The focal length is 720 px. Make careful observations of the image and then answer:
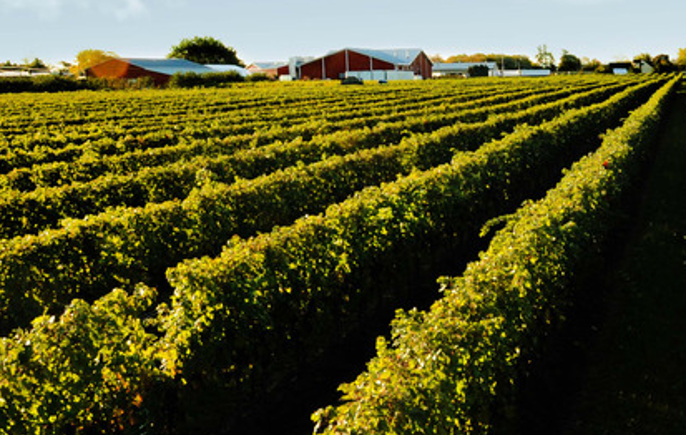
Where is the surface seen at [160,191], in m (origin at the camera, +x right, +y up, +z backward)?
(-4.82, 0.67, -19.12)

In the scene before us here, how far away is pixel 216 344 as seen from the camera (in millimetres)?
8340

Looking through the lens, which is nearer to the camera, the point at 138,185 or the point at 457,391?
the point at 457,391

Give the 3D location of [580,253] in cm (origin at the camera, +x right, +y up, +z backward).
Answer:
(398, -60, -1196)

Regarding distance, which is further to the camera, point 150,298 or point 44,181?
point 44,181

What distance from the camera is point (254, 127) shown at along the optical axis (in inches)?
1509

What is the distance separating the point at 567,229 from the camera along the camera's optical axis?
1130 centimetres

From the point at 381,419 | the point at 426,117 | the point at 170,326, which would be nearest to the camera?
the point at 381,419

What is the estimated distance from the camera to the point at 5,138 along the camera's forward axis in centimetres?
3426

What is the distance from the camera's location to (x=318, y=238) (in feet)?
35.8

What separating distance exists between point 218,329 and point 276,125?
98.9ft

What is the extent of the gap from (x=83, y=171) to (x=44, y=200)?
6.65 m

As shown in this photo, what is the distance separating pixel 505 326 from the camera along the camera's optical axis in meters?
7.83

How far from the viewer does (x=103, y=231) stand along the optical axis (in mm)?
12160

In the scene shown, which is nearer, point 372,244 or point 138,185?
point 372,244

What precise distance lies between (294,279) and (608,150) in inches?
545

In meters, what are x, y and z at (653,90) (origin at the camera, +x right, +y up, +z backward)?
(34.18, 13.95, -78.88)

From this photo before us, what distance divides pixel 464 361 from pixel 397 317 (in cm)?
118

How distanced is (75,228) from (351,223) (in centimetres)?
453

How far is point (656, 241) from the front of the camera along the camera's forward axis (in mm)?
16592

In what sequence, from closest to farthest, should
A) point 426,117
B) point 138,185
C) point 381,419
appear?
1. point 381,419
2. point 138,185
3. point 426,117

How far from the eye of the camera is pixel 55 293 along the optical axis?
11.5m

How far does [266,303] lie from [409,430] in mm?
4055
